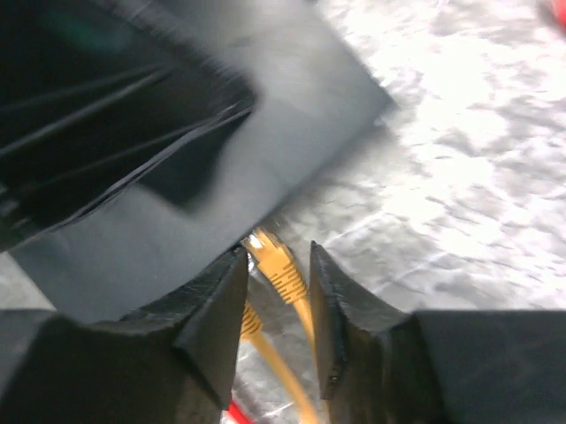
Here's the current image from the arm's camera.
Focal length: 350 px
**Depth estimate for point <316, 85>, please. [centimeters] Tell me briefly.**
Point <316, 85> sits 14.7 cm from the camera.

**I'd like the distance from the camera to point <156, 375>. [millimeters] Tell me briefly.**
Point <156, 375> lies at roughly 58 mm from the camera.

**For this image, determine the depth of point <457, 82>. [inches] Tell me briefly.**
Point <457, 82> is at a depth of 5.8 in.

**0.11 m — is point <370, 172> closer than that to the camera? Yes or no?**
No

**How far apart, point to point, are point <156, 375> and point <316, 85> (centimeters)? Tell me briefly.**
Straight-line distance, point <156, 375> to point <316, 85>: 12.5 cm.

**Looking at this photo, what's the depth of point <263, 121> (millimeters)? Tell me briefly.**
The camera sees point <263, 121> at a depth of 146 mm.

